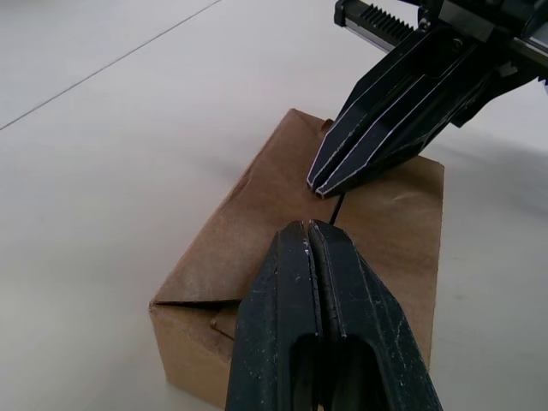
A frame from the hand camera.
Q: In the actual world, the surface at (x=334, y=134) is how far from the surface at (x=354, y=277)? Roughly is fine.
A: 7 cm.
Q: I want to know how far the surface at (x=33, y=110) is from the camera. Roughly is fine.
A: 23 cm.
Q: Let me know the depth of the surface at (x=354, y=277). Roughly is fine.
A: 7 cm.
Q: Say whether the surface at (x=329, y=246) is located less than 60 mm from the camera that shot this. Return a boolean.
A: False
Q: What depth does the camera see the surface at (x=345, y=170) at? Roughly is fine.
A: 11 cm.
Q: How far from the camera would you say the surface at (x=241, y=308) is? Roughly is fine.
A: 7 cm.
